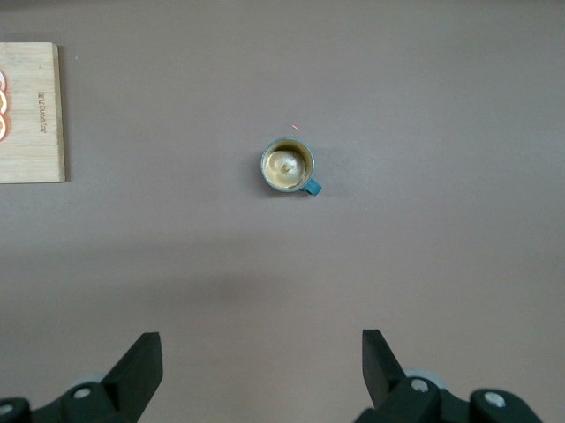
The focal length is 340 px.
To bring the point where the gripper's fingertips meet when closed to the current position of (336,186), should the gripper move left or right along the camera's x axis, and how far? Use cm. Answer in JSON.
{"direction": "right", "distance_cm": 10.5}

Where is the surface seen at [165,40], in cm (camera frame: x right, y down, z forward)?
(-21.1, -30.6, 60.1)

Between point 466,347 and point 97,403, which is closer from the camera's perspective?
point 97,403

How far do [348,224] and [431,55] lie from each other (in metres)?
0.339

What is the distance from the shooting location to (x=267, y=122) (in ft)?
2.008

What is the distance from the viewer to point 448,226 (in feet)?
2.056

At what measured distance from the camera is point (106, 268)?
62.2 centimetres

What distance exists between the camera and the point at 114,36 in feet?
1.967

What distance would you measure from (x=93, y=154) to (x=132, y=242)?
174 millimetres

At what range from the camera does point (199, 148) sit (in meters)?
0.613

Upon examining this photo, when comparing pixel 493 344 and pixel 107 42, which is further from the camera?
pixel 493 344

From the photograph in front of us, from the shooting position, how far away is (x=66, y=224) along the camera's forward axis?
616mm

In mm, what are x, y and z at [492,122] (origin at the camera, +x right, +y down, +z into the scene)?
(378, -164, 617)

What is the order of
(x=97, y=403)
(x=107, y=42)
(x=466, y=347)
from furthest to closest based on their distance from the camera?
(x=466, y=347) → (x=107, y=42) → (x=97, y=403)

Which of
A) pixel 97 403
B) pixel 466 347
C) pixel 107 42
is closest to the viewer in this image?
pixel 97 403

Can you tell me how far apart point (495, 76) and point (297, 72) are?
35.9 cm

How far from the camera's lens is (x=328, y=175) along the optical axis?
0.619 m

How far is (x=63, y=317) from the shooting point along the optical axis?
0.625 m

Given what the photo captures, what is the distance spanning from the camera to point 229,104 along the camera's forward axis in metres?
0.609

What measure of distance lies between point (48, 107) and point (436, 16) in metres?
0.704

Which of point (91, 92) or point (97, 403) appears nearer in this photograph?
point (97, 403)

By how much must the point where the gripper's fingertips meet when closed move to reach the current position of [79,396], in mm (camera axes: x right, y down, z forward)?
(-51, -4, -62)

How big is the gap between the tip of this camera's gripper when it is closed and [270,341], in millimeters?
503

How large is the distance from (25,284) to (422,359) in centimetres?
75.0

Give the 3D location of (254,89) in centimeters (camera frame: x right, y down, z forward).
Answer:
(-5.4, -22.1, 60.8)

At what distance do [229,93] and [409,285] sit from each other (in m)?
0.479

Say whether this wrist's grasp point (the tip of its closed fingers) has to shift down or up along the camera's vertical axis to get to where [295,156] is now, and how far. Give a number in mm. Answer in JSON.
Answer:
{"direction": "up", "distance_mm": 159}
